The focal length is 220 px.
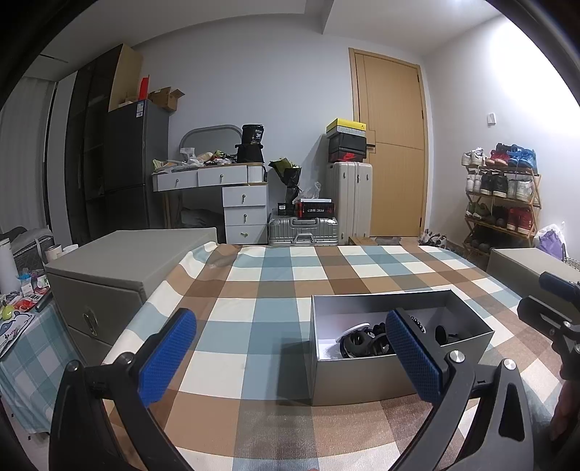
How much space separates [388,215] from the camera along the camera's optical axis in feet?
7.32

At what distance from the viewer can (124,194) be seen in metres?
1.50

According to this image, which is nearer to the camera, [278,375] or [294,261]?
[278,375]

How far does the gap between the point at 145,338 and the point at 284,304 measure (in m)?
0.21

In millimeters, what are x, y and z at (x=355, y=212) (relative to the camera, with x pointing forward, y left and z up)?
(1669, -498, 276)

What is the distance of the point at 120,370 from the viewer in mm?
51

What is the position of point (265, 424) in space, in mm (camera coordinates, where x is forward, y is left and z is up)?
(141, 21, -147)

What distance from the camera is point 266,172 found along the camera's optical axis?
178.2 cm

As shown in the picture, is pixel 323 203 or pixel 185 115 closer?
pixel 323 203

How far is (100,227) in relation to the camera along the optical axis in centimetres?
163.5

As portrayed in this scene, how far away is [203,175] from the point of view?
1541 millimetres

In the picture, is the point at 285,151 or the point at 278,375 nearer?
the point at 278,375

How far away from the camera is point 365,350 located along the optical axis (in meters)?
0.19

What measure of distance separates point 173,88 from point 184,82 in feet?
0.55

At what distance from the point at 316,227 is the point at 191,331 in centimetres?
140.8

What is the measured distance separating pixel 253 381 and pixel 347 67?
2581 mm

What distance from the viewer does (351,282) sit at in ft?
1.30

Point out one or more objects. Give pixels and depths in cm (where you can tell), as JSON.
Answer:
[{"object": "open grey box", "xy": [370, 377], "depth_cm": 14.7}, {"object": "checked tablecloth", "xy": [268, 290], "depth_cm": 37.2}, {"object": "dresser", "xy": [232, 196], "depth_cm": 162.2}, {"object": "shoe rack", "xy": [504, 203]}, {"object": "cluttered side table", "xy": [18, 319]}, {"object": "door", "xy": [392, 145], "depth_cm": 199.3}]
